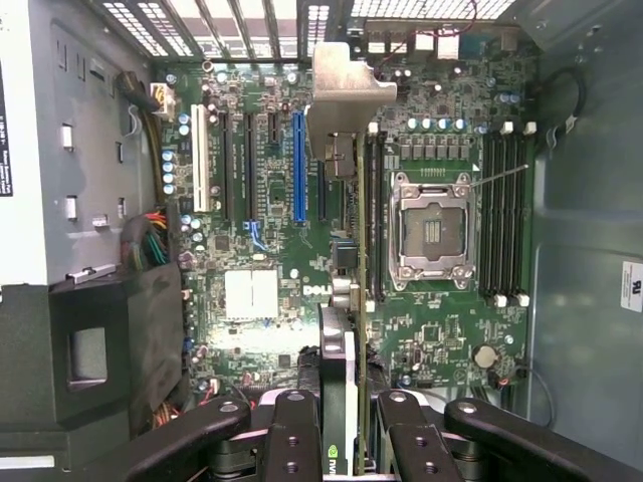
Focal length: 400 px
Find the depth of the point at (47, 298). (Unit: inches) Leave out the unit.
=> 7.6
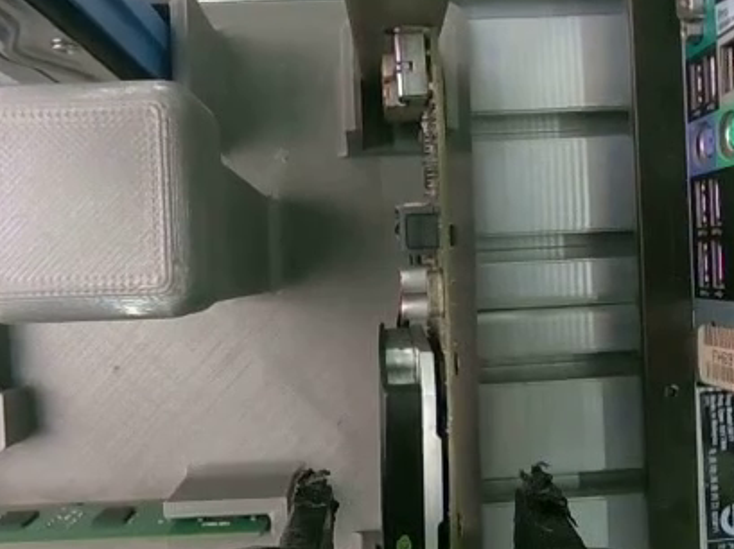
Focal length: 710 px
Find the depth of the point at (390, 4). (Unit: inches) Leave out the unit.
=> 5.0
